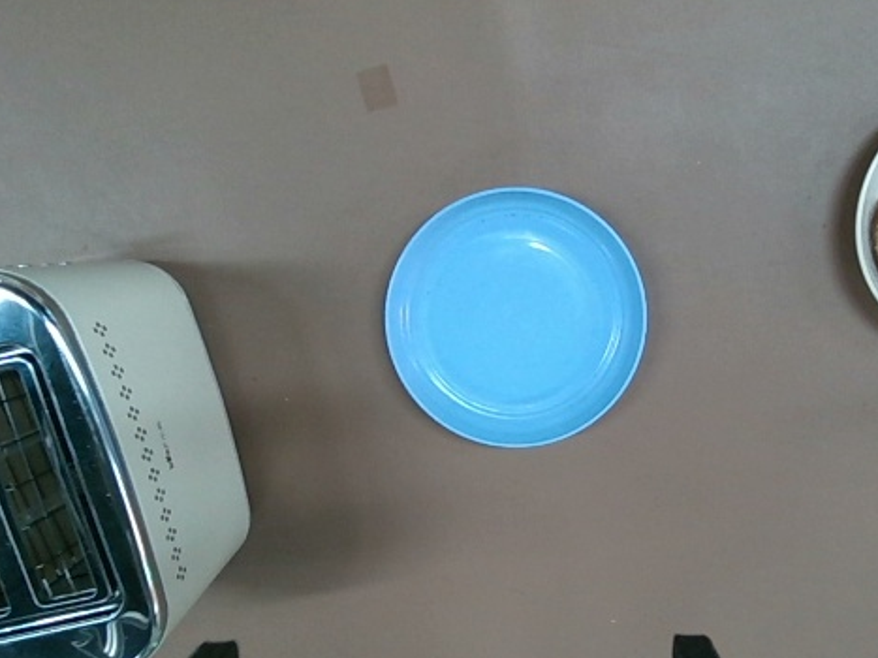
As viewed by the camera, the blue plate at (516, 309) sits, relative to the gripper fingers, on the right.
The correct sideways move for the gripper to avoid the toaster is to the right.
